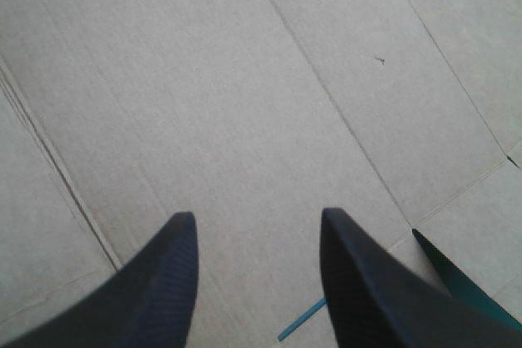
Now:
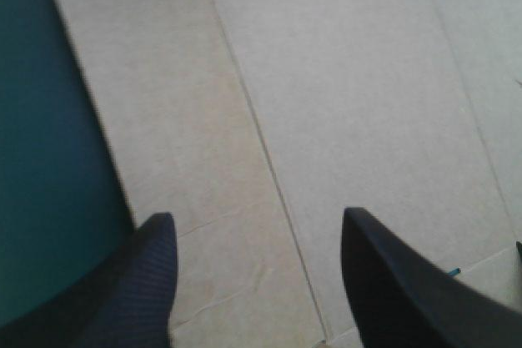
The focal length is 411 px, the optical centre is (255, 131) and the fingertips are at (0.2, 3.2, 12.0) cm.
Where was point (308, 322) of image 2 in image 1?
out of view
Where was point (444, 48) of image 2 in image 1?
[288, 44]
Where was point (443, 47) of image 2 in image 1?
[286, 43]
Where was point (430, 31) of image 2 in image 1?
[268, 29]
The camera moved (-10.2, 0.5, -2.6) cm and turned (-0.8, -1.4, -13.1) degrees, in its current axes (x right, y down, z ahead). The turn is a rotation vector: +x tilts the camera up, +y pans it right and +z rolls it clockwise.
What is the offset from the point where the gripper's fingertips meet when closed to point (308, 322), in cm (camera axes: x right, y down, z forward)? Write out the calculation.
In image 1: out of view, so can't triangulate
Depth ≈ 25.9 cm
Right of the camera = (x − centre x) × depth ÷ focal length = (308 − 255) × 25.9 ÷ 411 = 3.3 cm
Down from the camera = (y − centre y) × depth ÷ focal length = (322 − 131) × 25.9 ÷ 411 = 12.0 cm
From the fingertips = (right, down, depth) − fingertips = (3.3, 12.0, 25.9) − (0.2, 3.2, 12.0) = (3.1, 8.8, 13.9) cm
Is that point where the fingertips would close? no
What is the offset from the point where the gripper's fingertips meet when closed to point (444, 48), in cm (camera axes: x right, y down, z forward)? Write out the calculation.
In image 1: (288, 44)
Lens distortion: small
Without the rotation = (288, 44) rotated by (0.8, 1.4, 13.1) degrees = (318, 49)
Disparity in x = 318 − 444 = -126 px
Pixels from centre = 318 − 255 = 63 px
Depth = (focal length × move right − pixels from centre × move ahead) ÷ disparity = (411 × (-10.2) − 63 × (-2.6)) ÷ (-126) = (-4192.2 − (-163.8)) ÷ (-126) = -4028.4 ÷ (-126) = 32.0 cm
Right of the camera ≈ 14.5 cm
Down from the camera ≈ -6.3 cm
From the fingertips = (right, down, depth) − fingertips = (14.5, -6.3, 32.0) − (0.2, 3.2, 12.0) = (14.3, -9.5, 20.0) cm
Is that point where the fingertips would close? no
